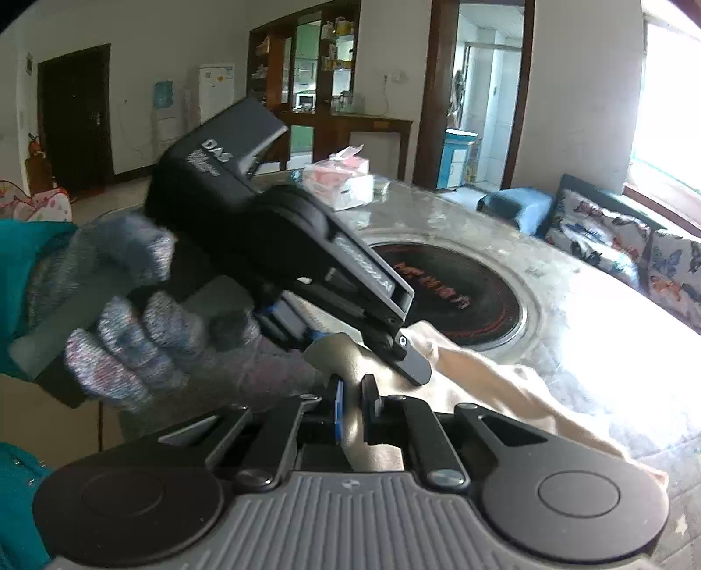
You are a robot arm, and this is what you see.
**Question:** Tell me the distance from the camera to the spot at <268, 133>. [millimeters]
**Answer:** 157

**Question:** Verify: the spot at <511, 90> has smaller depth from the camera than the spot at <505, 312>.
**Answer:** no

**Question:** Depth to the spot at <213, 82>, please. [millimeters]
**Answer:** 2992

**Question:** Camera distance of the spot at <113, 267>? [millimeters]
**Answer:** 121

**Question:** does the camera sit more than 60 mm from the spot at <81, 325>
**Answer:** yes

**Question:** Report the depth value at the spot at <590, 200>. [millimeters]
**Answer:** 1438

